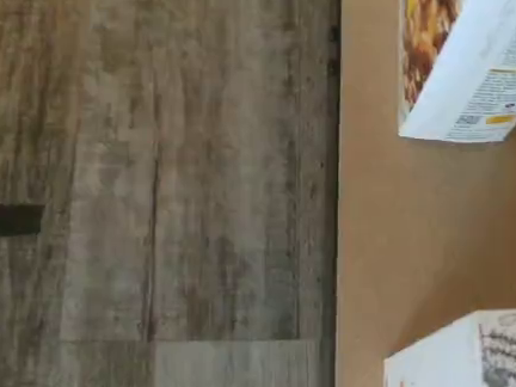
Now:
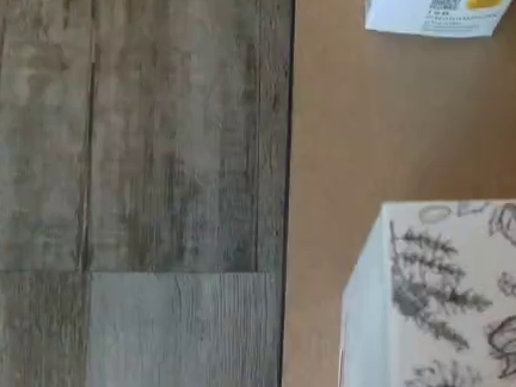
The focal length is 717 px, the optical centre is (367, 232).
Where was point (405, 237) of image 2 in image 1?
[490, 335]
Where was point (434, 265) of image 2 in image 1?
[511, 355]
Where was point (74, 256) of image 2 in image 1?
[140, 327]
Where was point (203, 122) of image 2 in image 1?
[251, 208]
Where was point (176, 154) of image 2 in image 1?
[228, 237]
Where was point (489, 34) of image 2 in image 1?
[501, 139]
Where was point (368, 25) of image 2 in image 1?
[401, 133]
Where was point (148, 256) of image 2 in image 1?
[204, 326]
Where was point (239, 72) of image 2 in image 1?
[281, 164]
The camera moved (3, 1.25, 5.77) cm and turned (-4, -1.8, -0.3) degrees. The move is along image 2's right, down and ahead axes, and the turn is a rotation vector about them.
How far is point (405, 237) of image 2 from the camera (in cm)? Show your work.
In image 1: (490, 335)
Lens distortion: small
Corrected for the turn = (490, 335) rotated by (4, 1.8, 0.3) degrees = (512, 285)
Shift in x = 512 - 405 = 107 px
Pixels from centre = 512 - 367 = 145 px
Depth = (focal length * move right - pixels from centre * move ahead) / shift = (717 * 3 - 145 * 5.77) / 107 = (2151 - 836.65) / 107 = 1314.35 / 107 = 12.3 cm
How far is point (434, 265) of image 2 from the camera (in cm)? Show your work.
In image 1: (511, 355)
Lens distortion: small
Corrected for the turn = (511, 355) rotated by (4, 1.8, 0.3) degrees = (533, 305)
Shift in x = 533 - 434 = 99 px
Pixels from centre = 533 - 367 = 166 px
Depth = (focal length * move right - pixels from centre * move ahead) / shift = (717 * 3 - 166 * 5.77) / 99 = (2151 - 957.82) / 99 = 1193.18 / 99 = 12.1 cm
